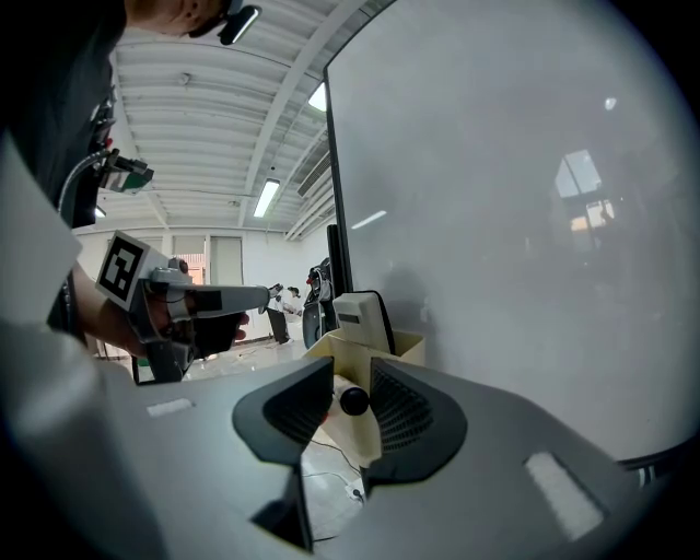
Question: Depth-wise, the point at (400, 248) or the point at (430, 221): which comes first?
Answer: point at (430, 221)

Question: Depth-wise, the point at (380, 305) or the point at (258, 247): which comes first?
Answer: point at (380, 305)

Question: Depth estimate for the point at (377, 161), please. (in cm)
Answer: 20.5

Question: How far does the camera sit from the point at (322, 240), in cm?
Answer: 342.8

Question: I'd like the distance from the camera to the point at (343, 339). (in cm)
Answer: 19.0

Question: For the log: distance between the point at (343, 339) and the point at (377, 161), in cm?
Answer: 24.3

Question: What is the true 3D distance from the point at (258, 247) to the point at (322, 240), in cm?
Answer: 172.6

